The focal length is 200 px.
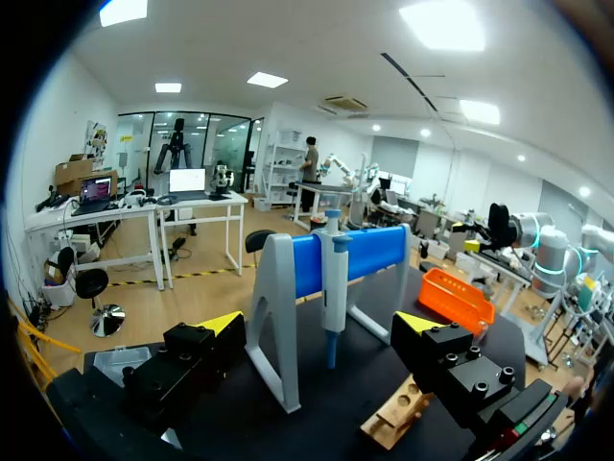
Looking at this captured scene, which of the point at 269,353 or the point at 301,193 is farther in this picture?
the point at 301,193

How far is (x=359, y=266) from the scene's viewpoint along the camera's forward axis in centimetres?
29.4

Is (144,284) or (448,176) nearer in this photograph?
(144,284)

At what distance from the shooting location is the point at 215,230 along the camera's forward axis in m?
2.823

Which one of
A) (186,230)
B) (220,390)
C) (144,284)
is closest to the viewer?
(220,390)

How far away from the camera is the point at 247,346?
1.114 ft

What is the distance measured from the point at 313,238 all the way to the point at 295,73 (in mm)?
3398

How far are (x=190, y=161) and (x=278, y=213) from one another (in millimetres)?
2167

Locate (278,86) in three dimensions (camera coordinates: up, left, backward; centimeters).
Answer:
(288.5, 72.6, -298.5)

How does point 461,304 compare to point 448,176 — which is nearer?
point 461,304

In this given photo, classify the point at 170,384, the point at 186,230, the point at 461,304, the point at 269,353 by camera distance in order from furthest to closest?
the point at 186,230 → the point at 461,304 → the point at 269,353 → the point at 170,384

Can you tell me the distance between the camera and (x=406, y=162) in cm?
519.0

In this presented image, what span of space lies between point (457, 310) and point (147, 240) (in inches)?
123.09

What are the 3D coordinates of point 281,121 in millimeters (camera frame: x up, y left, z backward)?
(2739, 823, -4075)

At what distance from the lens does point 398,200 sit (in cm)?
520.4

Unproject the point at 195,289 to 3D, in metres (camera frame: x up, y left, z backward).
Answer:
(-0.431, 1.073, -1.527)

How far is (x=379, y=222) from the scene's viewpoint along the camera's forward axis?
10.902 feet

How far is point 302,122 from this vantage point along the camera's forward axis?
14.293ft

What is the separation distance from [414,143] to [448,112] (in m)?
2.574

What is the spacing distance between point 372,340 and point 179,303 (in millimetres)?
1553

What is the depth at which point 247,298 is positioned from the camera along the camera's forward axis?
5.297 feet

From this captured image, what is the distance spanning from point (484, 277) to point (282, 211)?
3.966 m

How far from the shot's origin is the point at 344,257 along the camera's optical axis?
220mm
